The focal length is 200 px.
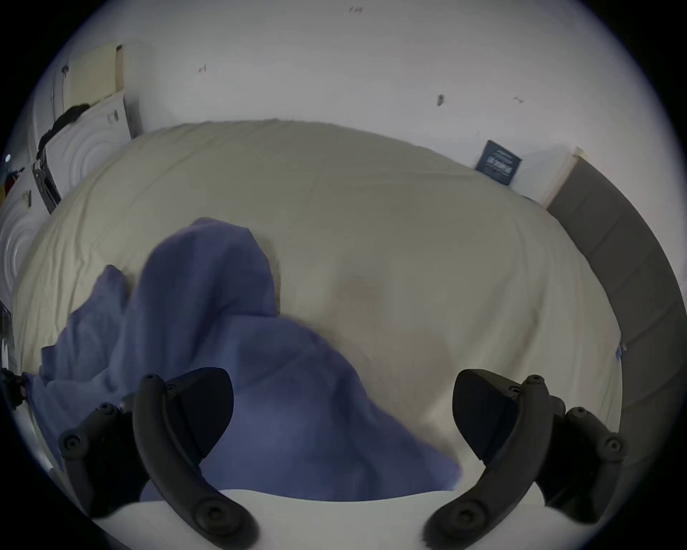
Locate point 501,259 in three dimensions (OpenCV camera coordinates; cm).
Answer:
(23.6, -2.4, 24.3)

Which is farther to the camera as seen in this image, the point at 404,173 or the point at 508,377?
the point at 404,173

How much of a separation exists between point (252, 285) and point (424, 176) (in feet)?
1.242

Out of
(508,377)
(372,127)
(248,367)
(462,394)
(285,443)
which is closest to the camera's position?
(462,394)

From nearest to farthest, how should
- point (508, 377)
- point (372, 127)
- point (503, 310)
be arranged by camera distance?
point (508, 377) < point (503, 310) < point (372, 127)

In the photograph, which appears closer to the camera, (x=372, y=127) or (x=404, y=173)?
(x=404, y=173)

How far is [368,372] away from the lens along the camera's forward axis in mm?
141

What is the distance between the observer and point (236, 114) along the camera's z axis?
593 mm

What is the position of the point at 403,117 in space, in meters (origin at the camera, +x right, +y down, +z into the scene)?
(0.209, -0.549, 0.550)

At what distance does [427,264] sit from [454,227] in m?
0.107

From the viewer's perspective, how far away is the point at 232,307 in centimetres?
14.5

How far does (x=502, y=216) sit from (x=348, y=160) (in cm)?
34.1

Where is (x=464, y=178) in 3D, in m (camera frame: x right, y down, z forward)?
(0.305, -0.246, 0.418)

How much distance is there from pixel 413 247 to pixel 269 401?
20.7 cm

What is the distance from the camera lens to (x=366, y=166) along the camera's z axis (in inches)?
13.66

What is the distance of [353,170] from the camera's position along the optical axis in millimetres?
326

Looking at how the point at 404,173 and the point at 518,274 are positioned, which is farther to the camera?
the point at 404,173

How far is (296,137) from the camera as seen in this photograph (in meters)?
0.418

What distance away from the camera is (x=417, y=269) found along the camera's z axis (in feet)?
0.681

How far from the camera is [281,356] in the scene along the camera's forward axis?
0.132 meters

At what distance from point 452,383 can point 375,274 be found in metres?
0.123

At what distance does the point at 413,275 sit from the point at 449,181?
0.315 meters

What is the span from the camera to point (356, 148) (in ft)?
1.333
